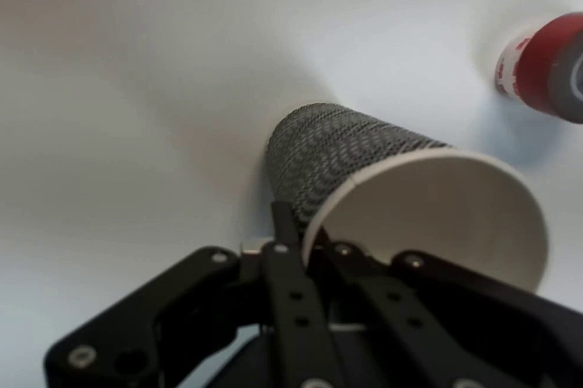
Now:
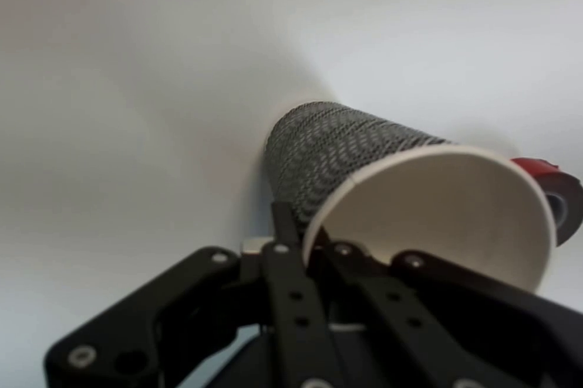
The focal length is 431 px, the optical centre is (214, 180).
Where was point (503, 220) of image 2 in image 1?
moved
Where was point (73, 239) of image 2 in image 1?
[70, 119]
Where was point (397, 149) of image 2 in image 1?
moved
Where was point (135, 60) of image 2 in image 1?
out of view
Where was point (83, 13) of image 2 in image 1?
out of view
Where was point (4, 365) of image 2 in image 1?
out of view
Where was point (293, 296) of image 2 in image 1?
on the gripper
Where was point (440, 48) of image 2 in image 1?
out of view
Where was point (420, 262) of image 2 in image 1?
on the gripper
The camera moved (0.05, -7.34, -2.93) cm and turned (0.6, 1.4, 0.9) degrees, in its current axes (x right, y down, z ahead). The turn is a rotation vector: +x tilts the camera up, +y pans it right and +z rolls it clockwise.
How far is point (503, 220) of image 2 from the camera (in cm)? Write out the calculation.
Match in image 1: it moved, so can't triangulate
Estimated depth ≈ 16.3 cm
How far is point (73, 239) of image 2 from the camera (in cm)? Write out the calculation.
Match in image 1: (70, 119)
Lens distortion: small
With the camera's turn undone = (70, 119) rotated by (-0.6, -1.4, -0.9) degrees = (57, 125)
Disparity in y = 125 − 239 = -114 px
Pixels from centre = 125 − 180 = -55 px
Depth = (focal length × move down − pixels from centre × move ahead) / disparity = (431 × (-7.34) − (-55) × (-2.93)) / (-114) = (-3163.54 − 161.15) / (-114) = -3324.69 / (-114) = 29.2 cm
